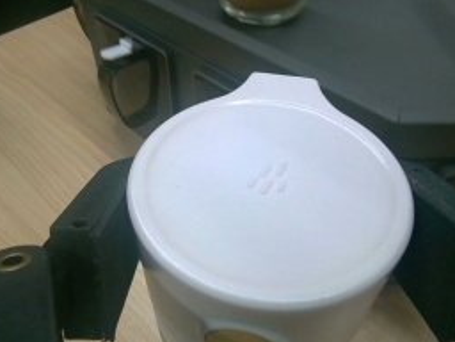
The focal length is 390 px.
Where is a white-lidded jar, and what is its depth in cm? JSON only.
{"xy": [271, 207], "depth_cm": 7.4}
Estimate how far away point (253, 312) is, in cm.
6.2
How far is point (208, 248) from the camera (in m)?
0.068
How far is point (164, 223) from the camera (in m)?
0.071
